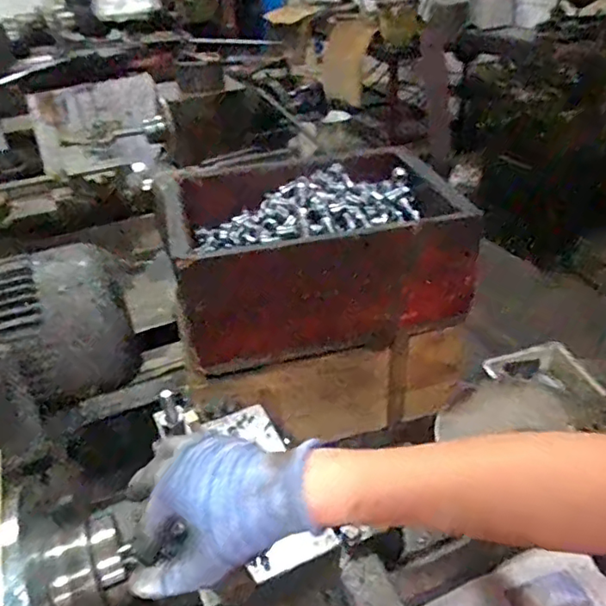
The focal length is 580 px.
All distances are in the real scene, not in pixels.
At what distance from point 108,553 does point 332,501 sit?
0.179 metres

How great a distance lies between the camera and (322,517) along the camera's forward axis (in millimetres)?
352

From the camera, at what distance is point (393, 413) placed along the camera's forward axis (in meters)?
0.778

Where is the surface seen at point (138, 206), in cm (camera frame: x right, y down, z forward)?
(-35.4, -20.8, 124.1)

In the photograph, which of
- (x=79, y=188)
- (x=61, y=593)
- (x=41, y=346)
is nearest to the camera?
(x=61, y=593)

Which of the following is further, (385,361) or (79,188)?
(79,188)

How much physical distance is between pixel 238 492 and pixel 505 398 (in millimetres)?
396

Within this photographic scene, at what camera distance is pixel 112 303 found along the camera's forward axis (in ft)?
2.276

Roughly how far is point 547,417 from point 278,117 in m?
0.973

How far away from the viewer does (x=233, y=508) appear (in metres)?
0.351

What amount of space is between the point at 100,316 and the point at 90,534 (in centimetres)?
30.5

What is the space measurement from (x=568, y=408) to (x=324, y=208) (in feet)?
1.201

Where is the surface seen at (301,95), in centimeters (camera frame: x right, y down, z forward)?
(-0.3, -50.6, 141.1)

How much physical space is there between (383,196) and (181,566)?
54.3 centimetres

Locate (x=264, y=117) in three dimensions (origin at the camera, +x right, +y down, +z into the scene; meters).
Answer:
(-0.091, -0.442, 1.376)

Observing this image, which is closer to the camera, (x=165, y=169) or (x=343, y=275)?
(x=343, y=275)

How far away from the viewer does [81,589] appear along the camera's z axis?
0.399 m

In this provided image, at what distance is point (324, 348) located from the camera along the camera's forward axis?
0.726 meters

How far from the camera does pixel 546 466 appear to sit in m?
0.338

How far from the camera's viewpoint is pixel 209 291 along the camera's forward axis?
2.203ft

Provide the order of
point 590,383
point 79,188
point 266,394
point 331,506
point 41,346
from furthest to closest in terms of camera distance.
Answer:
point 79,188 > point 590,383 > point 266,394 > point 41,346 > point 331,506

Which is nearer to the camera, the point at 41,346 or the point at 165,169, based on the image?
the point at 41,346

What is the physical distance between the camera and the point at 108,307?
0.687m
